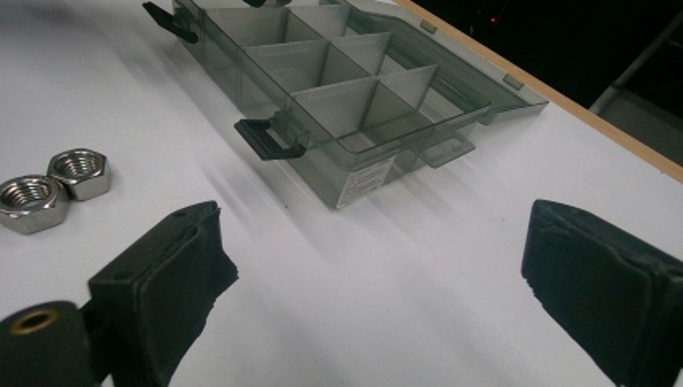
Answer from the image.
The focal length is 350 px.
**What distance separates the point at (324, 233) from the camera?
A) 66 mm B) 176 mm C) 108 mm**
B) 176 mm

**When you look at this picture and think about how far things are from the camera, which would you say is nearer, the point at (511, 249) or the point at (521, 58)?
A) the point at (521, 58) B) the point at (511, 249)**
B) the point at (511, 249)

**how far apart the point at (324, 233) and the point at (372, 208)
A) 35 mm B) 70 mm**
A) 35 mm

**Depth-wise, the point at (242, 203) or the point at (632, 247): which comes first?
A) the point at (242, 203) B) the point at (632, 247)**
B) the point at (632, 247)

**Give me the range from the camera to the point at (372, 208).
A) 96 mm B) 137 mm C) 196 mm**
C) 196 mm

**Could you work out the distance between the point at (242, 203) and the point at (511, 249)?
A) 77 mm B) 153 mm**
B) 153 mm

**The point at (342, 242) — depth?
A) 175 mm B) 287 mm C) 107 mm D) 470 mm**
A) 175 mm

